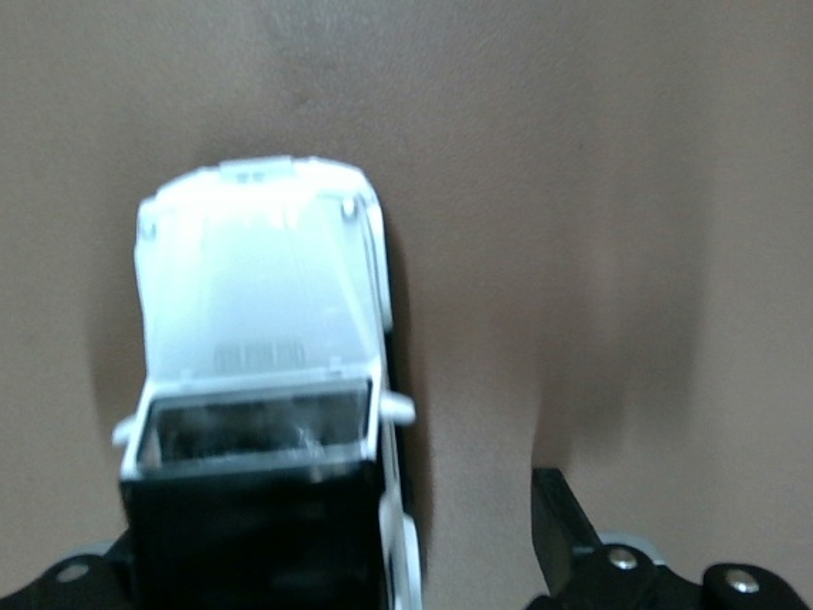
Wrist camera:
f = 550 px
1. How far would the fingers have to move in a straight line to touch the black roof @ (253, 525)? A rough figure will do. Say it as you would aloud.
six centimetres
